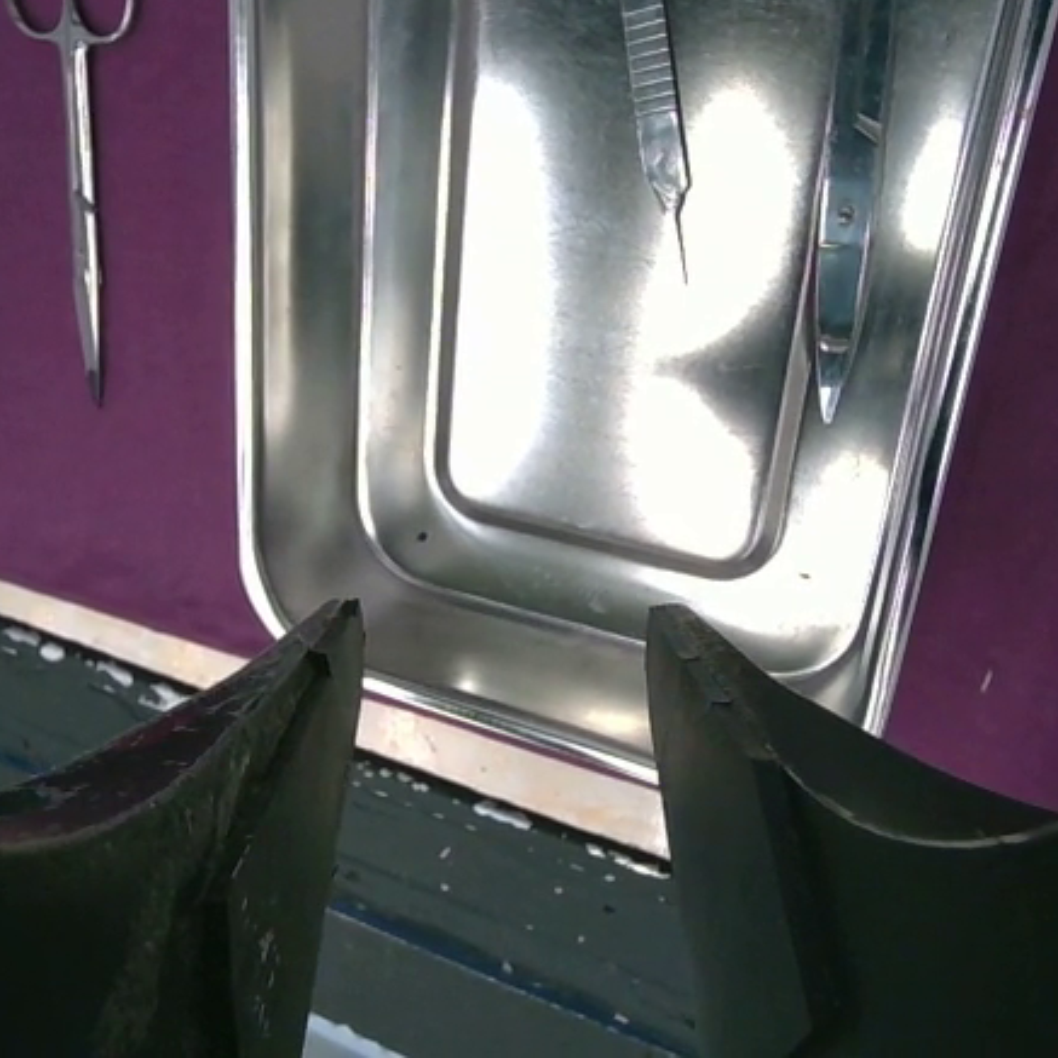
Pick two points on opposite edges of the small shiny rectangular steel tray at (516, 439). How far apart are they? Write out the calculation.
Physical size ~ 15.9 cm
Edges: (238, 336), (976, 336)
Size in pixels = 976 - 238 = 738 px
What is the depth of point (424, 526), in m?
0.272
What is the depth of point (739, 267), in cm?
21.6
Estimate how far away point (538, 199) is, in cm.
23.0
